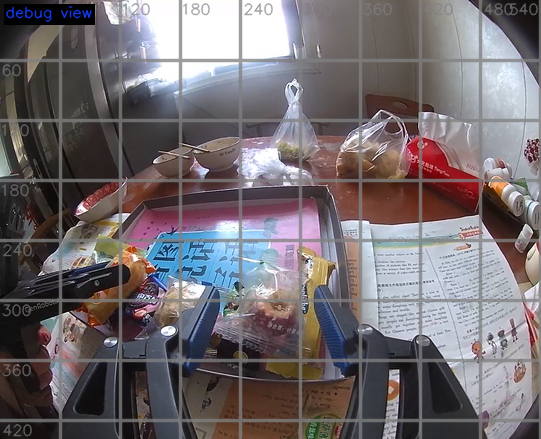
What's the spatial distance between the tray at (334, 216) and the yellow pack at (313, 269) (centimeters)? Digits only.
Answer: 8.7
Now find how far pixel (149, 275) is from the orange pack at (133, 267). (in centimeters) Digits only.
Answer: 2.0
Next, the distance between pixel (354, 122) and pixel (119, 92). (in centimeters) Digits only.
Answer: 129.1
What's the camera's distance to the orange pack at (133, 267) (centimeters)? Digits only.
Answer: 18.0
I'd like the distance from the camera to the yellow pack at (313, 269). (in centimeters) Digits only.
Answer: 15.6
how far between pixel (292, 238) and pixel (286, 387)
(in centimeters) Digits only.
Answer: 15.5
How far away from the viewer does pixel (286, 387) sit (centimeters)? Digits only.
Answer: 12.8
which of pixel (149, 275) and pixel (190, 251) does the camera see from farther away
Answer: pixel (190, 251)
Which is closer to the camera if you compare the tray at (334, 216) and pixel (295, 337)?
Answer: pixel (295, 337)
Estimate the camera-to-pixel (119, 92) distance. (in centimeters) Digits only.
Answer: 59.6
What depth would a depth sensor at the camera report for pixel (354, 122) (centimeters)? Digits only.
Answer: 103.4
